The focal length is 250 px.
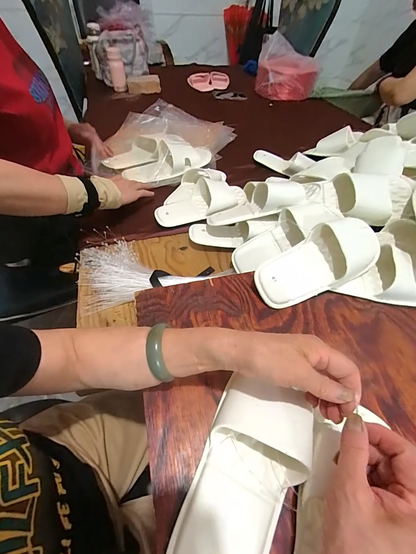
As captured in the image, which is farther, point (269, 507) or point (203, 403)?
point (203, 403)

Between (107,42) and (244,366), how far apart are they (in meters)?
1.609

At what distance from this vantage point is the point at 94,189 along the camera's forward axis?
1.608ft

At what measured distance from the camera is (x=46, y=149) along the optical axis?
572mm

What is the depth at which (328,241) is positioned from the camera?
1.399 feet

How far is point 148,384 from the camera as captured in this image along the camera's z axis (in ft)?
0.939

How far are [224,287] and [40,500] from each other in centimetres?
31.6

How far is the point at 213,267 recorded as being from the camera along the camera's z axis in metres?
0.515

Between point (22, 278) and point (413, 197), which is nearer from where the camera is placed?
point (413, 197)

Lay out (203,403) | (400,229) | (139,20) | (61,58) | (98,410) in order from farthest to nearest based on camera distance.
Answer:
(139,20)
(61,58)
(400,229)
(98,410)
(203,403)

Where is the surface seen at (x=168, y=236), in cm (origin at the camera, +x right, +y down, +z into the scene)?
(-8.9, -9.2, 56.8)

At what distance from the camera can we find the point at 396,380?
12.94 inches

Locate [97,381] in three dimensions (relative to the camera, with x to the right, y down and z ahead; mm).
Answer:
(-132, 124, 298)

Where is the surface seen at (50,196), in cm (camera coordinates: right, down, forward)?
(-26.7, -13.7, 42.6)

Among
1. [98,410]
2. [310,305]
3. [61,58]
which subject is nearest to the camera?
[310,305]

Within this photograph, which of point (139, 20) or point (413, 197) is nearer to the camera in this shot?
point (413, 197)

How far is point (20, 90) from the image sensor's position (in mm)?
470

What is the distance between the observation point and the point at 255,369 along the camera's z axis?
0.230 meters

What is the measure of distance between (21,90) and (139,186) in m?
0.265

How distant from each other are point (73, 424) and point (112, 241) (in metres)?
0.341

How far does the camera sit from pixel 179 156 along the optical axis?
0.730 m

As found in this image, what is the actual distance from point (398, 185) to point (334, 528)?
0.590m

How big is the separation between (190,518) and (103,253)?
43.4cm
